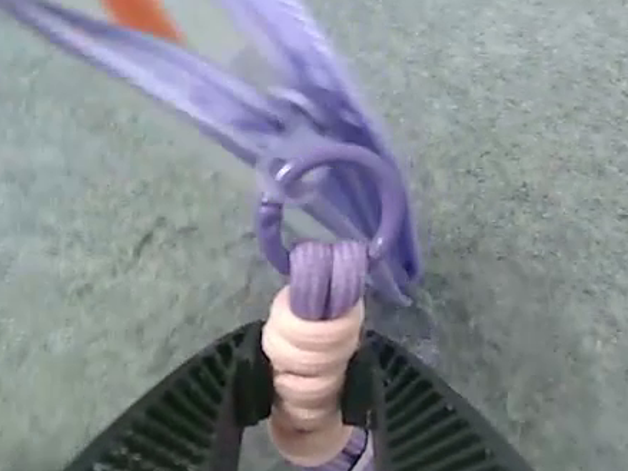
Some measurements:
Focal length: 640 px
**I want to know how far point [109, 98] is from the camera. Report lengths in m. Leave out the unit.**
0.386

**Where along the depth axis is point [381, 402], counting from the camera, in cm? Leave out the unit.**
10.8

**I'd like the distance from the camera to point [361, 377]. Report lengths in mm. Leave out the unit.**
120

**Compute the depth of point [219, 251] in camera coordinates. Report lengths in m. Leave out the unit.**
0.311

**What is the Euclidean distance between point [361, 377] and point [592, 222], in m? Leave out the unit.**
0.227

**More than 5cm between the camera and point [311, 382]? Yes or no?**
yes

